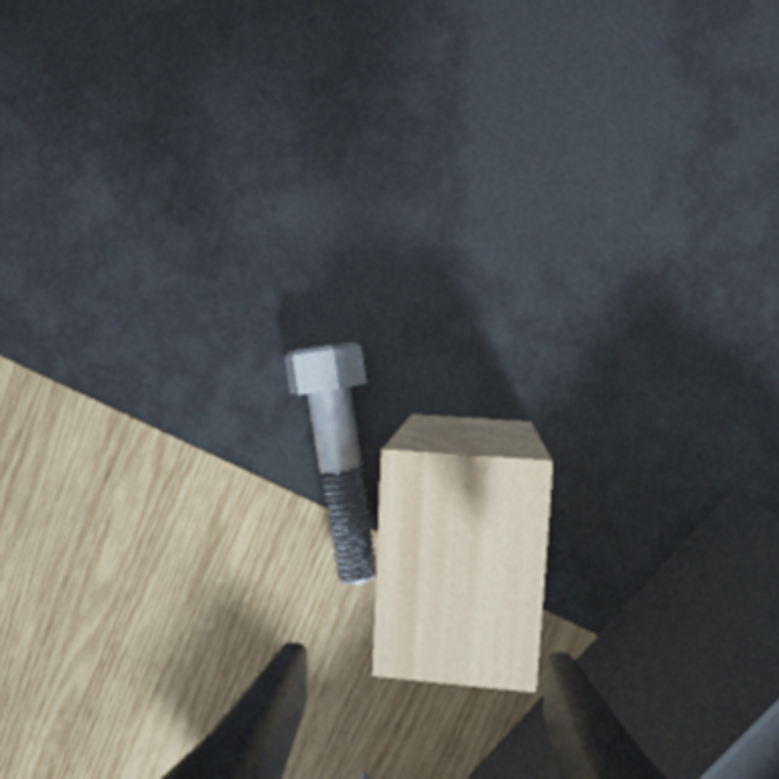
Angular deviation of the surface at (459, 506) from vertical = 90°
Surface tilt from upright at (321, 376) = 90°
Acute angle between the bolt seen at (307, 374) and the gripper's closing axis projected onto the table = 80°
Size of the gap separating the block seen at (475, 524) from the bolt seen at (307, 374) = 0.9cm
